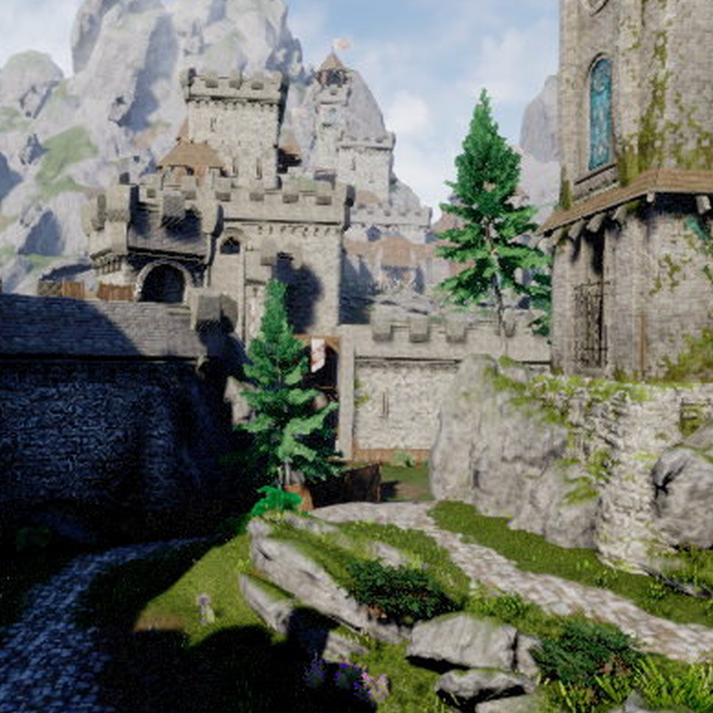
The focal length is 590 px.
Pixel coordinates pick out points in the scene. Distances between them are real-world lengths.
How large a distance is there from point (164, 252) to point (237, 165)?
1361 inches

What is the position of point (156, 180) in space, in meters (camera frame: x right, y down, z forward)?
(-17.63, -15.45, 49.10)

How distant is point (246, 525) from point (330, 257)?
34.7 m

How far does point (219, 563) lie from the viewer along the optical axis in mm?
20257

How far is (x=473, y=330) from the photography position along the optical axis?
160ft

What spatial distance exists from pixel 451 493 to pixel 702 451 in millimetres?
10425

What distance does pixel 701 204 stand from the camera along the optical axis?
1866 cm

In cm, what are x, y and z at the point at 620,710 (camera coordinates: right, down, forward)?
(448, 613, 1109)

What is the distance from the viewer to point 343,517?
22187 mm

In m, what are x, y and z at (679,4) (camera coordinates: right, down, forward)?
(9.61, -10.70, 18.92)

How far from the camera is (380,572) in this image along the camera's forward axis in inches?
572

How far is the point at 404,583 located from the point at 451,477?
1174 cm

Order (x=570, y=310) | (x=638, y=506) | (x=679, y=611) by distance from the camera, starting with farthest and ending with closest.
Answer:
(x=570, y=310) > (x=638, y=506) > (x=679, y=611)

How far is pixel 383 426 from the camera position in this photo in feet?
158

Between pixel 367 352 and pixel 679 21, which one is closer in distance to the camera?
pixel 679 21

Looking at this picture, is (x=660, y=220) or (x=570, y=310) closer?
(x=660, y=220)

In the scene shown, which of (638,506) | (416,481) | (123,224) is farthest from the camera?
(416,481)

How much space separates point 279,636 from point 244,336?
33.1m

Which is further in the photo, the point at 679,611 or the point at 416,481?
the point at 416,481

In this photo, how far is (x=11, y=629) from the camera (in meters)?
16.2

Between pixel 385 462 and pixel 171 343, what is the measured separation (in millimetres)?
23897

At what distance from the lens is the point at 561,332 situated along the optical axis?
23.5 metres

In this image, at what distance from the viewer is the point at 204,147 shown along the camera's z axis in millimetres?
61612
